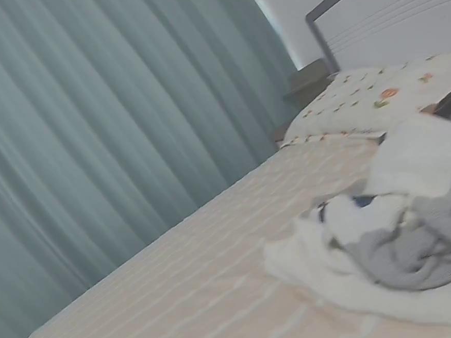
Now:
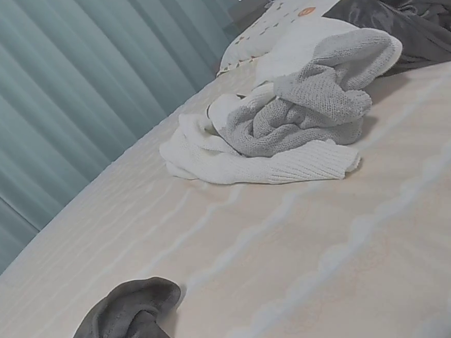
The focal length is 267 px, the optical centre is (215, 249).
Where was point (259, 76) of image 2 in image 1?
[379, 182]
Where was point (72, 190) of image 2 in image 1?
[125, 250]
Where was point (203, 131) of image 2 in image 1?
[328, 244]
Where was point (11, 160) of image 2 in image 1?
[66, 211]
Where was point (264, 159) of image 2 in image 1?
[410, 296]
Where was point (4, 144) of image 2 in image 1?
[61, 195]
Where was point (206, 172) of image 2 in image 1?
[331, 294]
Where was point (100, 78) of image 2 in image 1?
[162, 141]
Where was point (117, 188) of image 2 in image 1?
[190, 268]
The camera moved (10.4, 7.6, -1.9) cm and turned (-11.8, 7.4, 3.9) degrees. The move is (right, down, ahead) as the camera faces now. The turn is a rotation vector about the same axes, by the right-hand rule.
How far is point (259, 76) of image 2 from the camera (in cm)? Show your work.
Same point in image 1: (379, 182)
Lens distortion: too large to triangulate
Depth ≈ 33.4 cm
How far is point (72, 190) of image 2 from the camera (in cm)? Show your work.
Same point in image 1: (125, 250)
Lens distortion: too large to triangulate
Depth ≈ 136.9 cm
